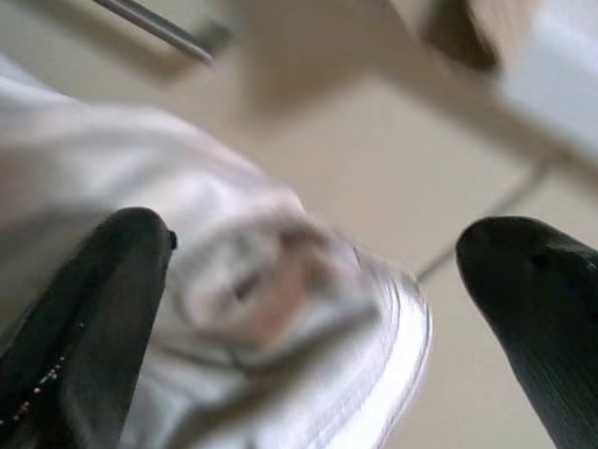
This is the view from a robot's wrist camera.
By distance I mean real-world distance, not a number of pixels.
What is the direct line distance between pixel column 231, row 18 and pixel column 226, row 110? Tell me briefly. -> About 5.5 cm, straight-line.
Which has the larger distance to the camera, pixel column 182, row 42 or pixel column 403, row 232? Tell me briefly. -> Pixel column 403, row 232 is more distant.
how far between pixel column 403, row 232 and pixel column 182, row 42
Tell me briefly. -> Just about 17.0 cm.
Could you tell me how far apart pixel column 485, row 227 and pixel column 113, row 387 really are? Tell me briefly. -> About 7.6 cm, straight-line.
